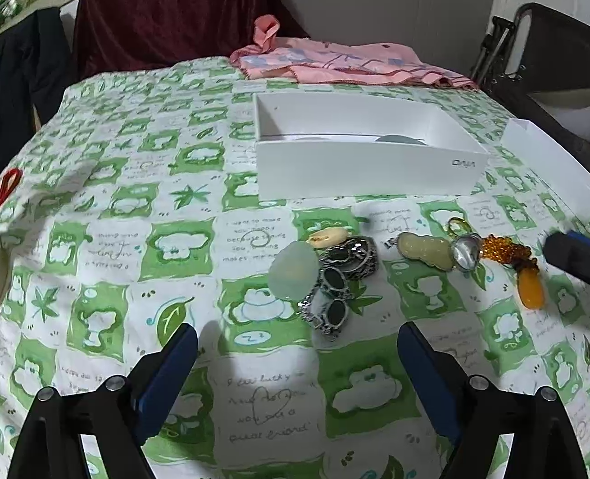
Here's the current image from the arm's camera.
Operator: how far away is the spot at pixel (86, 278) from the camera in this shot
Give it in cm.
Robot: About 13.5cm
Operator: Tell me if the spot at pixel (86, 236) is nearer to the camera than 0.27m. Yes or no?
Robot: Yes
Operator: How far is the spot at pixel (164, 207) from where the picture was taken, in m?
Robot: About 0.178m
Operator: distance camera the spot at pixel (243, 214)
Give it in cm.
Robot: About 17.8cm
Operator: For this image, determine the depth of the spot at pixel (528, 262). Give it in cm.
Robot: About 14.8cm
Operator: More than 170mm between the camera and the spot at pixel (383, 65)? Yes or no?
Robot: Yes
